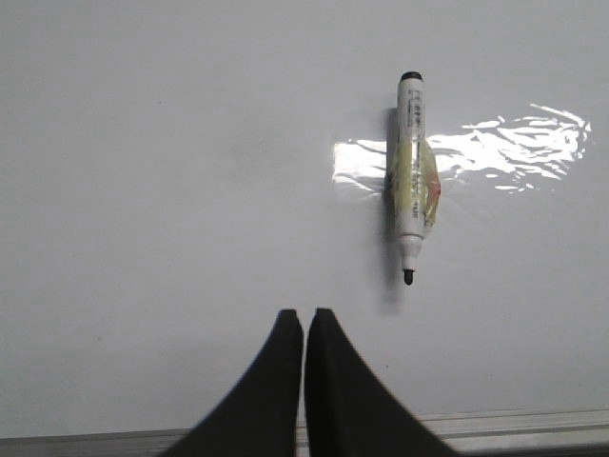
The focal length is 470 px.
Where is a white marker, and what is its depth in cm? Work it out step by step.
Position in the image: (415, 181)
Edge pixels: (390, 180), (437, 174)
Apparent span = sqrt((437 - 390)**2 + (180 - 174)**2) = 47 px
Real span ~ 2.7 cm
Distance from the camera = focal length * real span / apparent span = 470 * 2.7 / 47 = 27.0 cm
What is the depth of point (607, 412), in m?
0.243
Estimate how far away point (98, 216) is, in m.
0.281
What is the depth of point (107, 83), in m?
0.312
